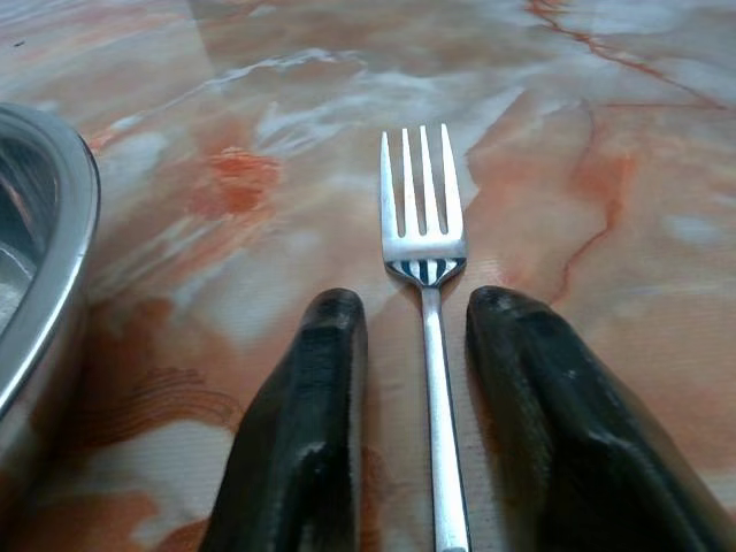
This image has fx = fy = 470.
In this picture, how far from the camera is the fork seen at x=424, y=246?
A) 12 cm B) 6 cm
A
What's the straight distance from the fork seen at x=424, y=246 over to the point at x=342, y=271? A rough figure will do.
2 cm
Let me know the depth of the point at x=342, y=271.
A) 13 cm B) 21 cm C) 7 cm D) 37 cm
A
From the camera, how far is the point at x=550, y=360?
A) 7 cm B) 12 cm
A
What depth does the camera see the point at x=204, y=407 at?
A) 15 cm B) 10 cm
B
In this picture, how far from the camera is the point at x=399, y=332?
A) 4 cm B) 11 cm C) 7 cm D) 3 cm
B
